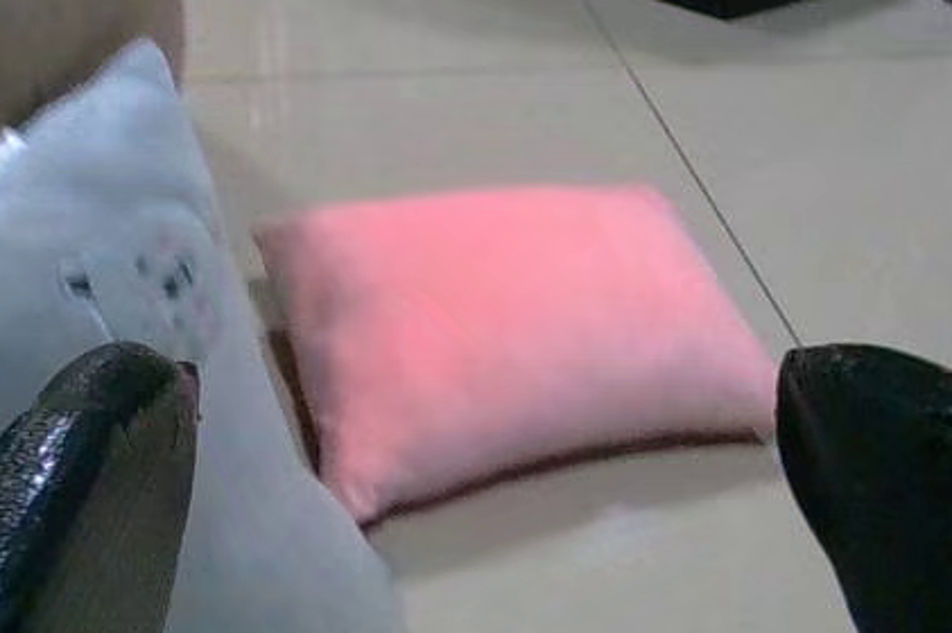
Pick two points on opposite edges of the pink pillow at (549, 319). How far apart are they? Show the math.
Physical span ~ 31.5 cm
Endpoints: (300, 375), (718, 282)
Apparent span = sqrt((718 - 300)**2 + (375 - 282)**2) = 428 px
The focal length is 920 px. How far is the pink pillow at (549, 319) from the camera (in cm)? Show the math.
Distance = focal length * physical span / apparent span = 920 * 31.5 / 428 = 67.7 cm
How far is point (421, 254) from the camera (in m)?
0.66
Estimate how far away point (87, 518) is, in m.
0.07
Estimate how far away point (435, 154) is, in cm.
90.4
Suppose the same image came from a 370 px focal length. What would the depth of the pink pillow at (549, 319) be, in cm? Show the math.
Distance = focal length * physical span / apparent span = 370 * 31.5 / 428 = 27.2 cm
